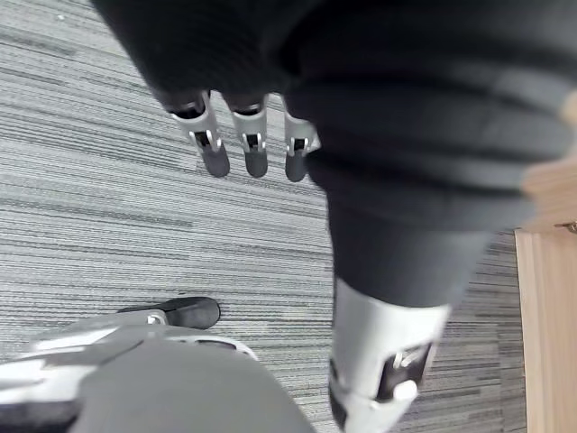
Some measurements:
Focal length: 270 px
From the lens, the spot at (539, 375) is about 0.833 meters away.
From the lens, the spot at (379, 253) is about 0.055 meters away.
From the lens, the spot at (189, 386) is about 0.103 meters away.
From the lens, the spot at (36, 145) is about 0.485 meters away.
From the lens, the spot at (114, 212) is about 0.518 meters away.
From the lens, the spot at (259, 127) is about 0.155 meters away.
